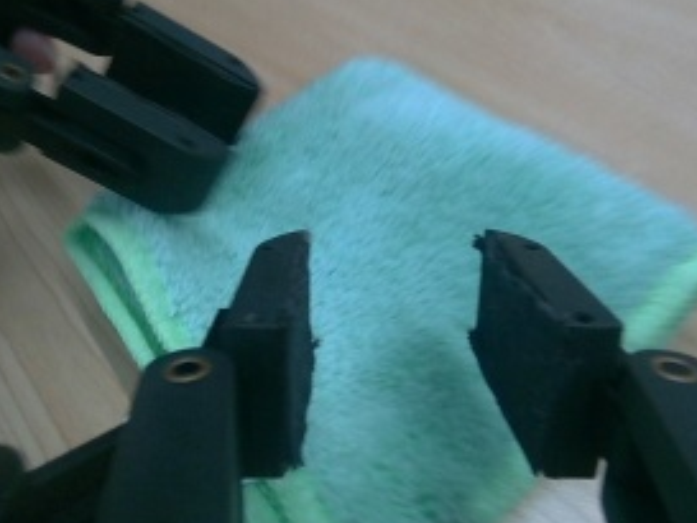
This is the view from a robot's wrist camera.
<question>Find the distance between the spot at pixel [450, 80] and the camera. In centimetres, please. Format: JSON</question>
<answer>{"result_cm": 22.1}</answer>
<question>The spot at pixel [322, 133] nearer to the lens than the spot at pixel [271, 427]? Format: JSON</question>
<answer>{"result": false}</answer>
<question>Is the spot at pixel [690, 26] farther from the camera than the spot at pixel [430, 126], or is it the other way around? Format: JSON</question>
<answer>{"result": "spot at pixel [690, 26]"}</answer>
<question>What is the direct line distance between the spot at pixel [430, 126] and the spot at pixel [271, 14]? In centimetres, please. Format: JSON</question>
<answer>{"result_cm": 15.4}</answer>
<question>What's the depth of the spot at pixel [608, 302] in this frame? In centimetres, please. Format: JSON</question>
<answer>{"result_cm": 10.8}</answer>
<question>What's the camera depth reading for the spot at pixel [271, 14]? In centimetres, please. Format: JSON</question>
<answer>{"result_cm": 26.9}</answer>
